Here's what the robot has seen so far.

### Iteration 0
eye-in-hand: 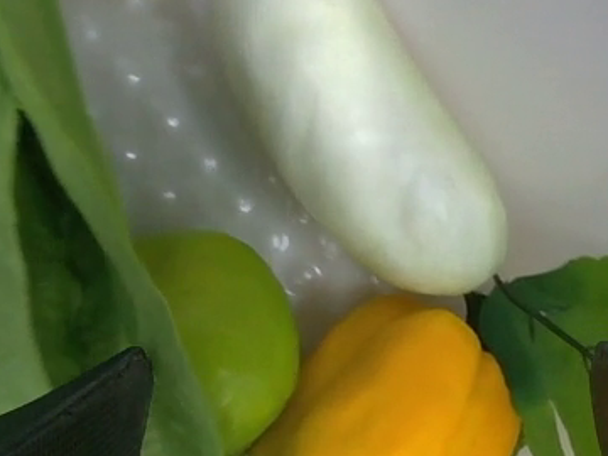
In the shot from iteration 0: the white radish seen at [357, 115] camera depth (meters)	0.204
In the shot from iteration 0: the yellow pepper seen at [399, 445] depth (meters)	0.204

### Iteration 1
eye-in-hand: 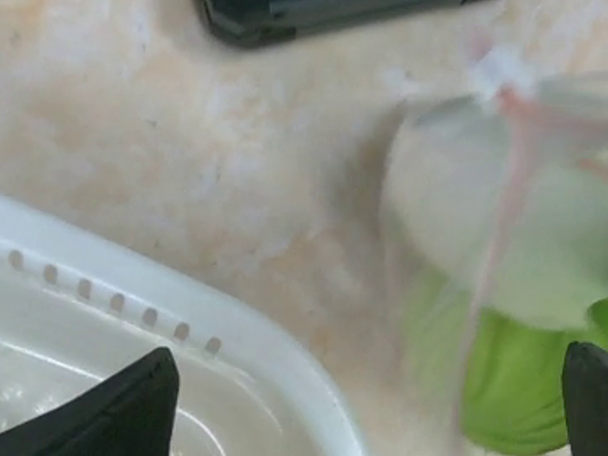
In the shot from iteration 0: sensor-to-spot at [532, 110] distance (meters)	0.205
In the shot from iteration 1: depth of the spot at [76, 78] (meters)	0.414
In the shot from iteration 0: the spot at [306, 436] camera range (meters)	0.215
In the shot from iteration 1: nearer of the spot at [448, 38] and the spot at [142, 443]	spot at [142, 443]
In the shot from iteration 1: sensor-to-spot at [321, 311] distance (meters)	0.413
